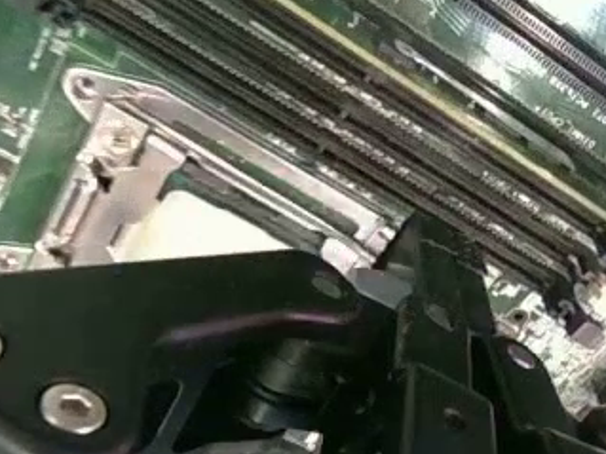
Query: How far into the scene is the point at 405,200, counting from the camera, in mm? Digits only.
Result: 191
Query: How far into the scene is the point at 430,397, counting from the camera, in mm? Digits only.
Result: 94
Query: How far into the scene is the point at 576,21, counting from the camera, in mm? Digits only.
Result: 169
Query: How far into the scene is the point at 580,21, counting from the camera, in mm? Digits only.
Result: 169
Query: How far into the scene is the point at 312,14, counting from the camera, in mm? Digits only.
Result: 172
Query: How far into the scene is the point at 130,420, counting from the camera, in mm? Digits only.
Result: 76
